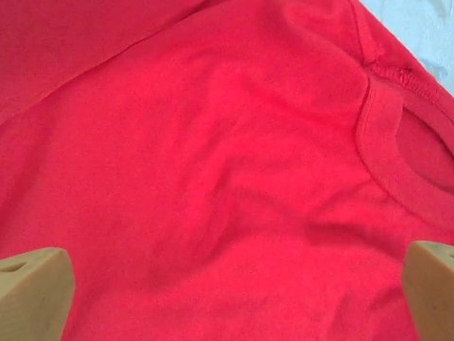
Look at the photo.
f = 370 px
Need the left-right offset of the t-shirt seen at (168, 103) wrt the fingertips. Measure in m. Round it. 0.04m left
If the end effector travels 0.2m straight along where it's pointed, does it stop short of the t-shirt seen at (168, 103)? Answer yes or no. No
